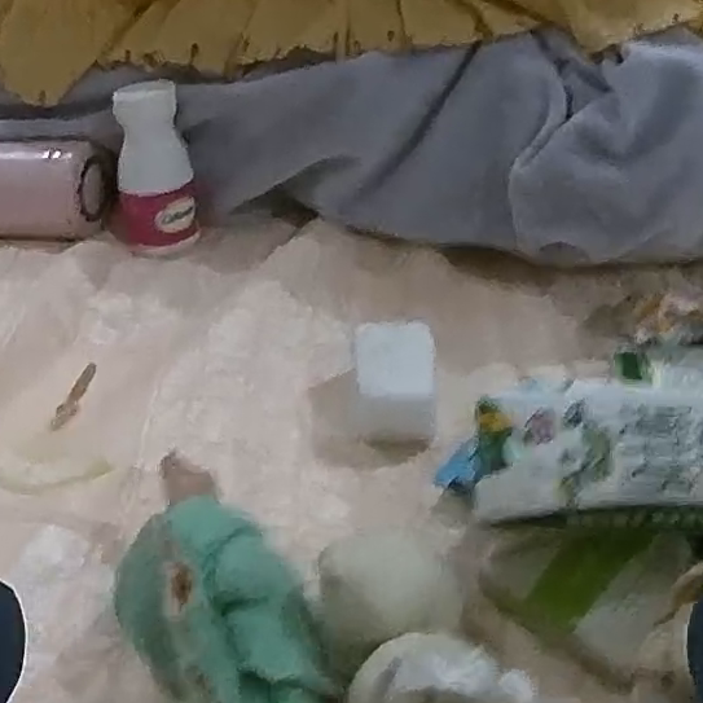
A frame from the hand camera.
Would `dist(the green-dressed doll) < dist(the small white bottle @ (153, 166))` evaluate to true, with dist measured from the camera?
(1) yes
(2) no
1
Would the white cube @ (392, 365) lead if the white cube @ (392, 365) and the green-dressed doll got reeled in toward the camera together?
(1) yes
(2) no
2
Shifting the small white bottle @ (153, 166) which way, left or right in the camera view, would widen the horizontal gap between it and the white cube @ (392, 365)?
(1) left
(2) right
1
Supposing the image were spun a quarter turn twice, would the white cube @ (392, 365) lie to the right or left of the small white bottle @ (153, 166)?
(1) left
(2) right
1
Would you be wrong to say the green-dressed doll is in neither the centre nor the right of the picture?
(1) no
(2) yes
1
